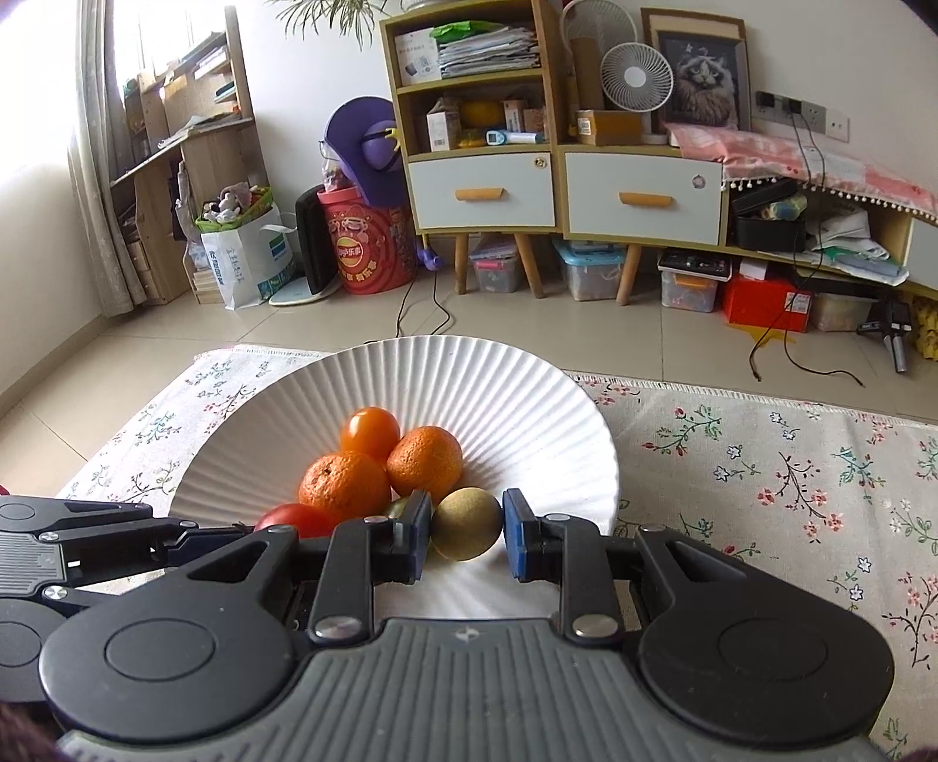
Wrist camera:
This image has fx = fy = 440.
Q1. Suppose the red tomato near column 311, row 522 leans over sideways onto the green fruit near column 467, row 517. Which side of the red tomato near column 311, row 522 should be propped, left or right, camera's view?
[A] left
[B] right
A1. B

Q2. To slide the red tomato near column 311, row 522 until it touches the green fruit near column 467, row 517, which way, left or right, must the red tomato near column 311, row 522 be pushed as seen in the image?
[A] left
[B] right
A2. B

